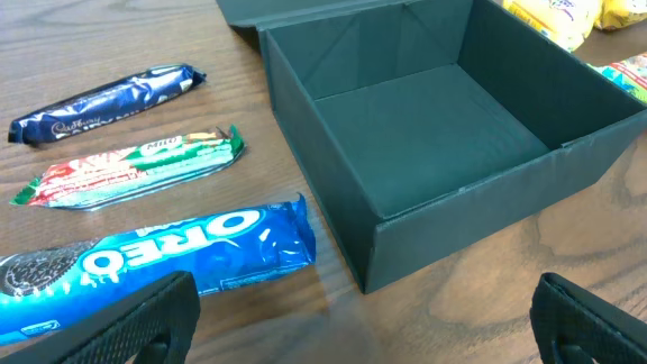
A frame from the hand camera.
> Were this image turned on its side counterclockwise, would the green packet at (108, 178) be shown below or above the Oreo packet at (240, 246)?
below
> To make 'the dark-blue glossy plastic snack packet at (116, 100) is ___ the camera than the Oreo packet at (240, 246)' false, which would you put in the blank, closer to or farther from?
closer to
> Measuring sideways from the dark-blue glossy plastic snack packet at (116, 100), which edge of the frame, left or right, could a ruler reach in the shortest distance?
left
> Should the photographer's focus distance for the dark-blue glossy plastic snack packet at (116, 100) be set farther or nearer compared with that for the Oreo packet at (240, 246)?
farther
> If a level laser beam moves downward across the image from its top, which of the dark-blue glossy plastic snack packet at (116, 100) or the Oreo packet at (240, 246) does it cross first?
the dark-blue glossy plastic snack packet
> A caption banner slides in from one edge of the photo. From which edge, bottom or top, must it come to cover the dark-blue glossy plastic snack packet at (116, 100) before the green packet at (108, 178)?
top
